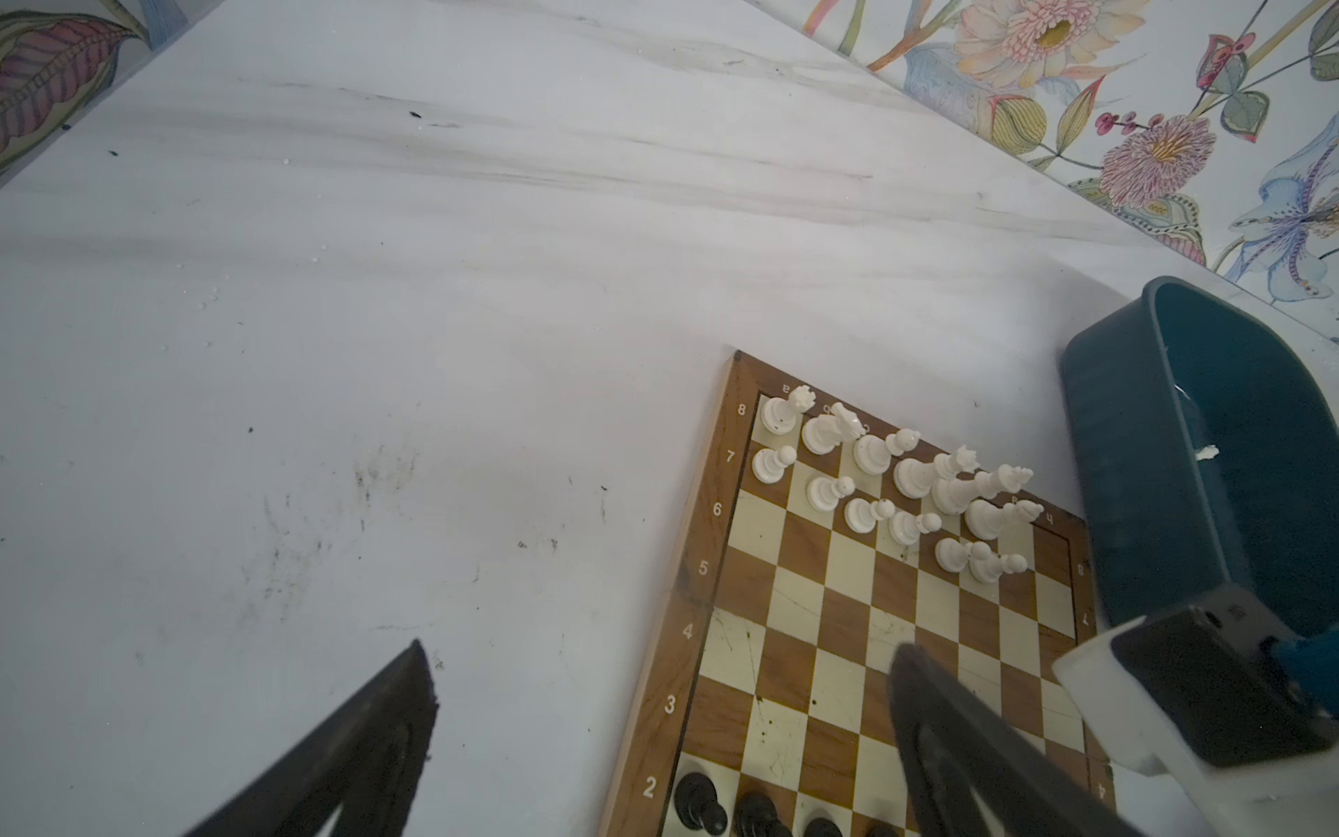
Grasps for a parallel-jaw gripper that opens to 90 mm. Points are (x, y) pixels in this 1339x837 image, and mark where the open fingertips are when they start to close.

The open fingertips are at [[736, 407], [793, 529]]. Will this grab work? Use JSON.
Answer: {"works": true}

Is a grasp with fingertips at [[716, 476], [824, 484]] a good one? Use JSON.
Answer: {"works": false, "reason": "blocked"}

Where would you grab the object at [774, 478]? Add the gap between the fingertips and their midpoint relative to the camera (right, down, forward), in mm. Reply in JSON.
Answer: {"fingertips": [[737, 478], [800, 454]], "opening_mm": 38, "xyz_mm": [51, 27, 226]}

